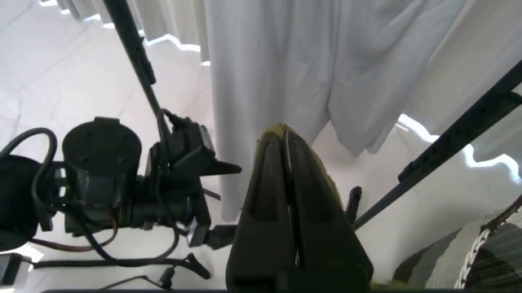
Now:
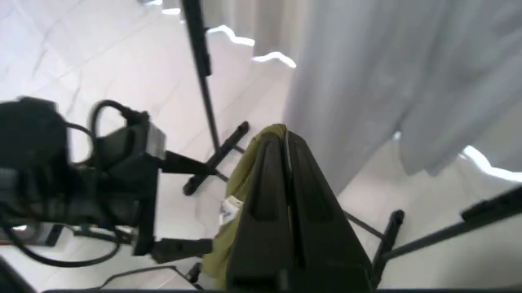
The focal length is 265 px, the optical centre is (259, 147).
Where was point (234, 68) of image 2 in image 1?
[185, 75]
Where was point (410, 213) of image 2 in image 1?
[367, 188]
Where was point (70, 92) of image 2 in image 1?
[11, 120]
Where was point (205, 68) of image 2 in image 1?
[148, 77]
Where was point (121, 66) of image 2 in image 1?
[65, 86]
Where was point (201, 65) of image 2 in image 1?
[142, 74]
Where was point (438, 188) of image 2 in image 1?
[388, 161]
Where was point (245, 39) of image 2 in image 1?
[192, 45]
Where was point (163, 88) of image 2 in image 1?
[114, 103]
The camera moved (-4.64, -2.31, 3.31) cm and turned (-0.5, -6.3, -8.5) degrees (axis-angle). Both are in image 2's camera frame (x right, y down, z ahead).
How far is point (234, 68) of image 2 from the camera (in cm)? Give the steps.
Same point in image 1: (185, 75)
Lens distortion: small
Without the rotation = (185, 75) rotated by (0.5, 6.3, 8.5) degrees = (227, 66)
Parallax in x = 227 - 234 = -7 px, too small to triangulate
Estimated depth ≈ 140.4 cm
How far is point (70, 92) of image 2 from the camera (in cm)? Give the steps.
Same point in image 1: (11, 120)
Lens distortion: small
Without the rotation = (11, 120) rotated by (0.5, 6.3, 8.5) degrees = (66, 89)
Parallax in x = 66 - 70 = -4 px, too small to triangulate
Estimated depth ≈ 129.2 cm
